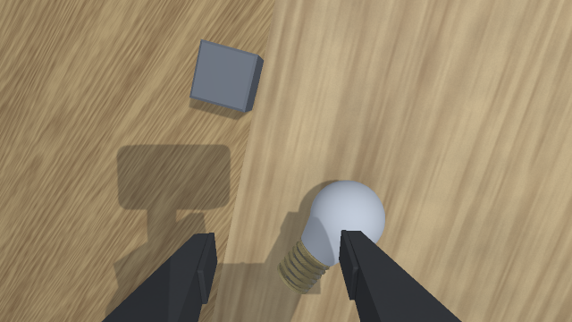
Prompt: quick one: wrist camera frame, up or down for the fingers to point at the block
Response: up

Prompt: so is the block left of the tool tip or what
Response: yep

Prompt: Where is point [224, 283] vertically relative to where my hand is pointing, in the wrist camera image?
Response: down by 9.0 cm

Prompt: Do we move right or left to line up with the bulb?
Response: right

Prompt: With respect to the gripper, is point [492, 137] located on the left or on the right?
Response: right

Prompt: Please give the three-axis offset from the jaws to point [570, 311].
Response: right by 20.8 cm; down by 10.3 cm; forward by 4.9 cm

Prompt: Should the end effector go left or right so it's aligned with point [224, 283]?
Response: left

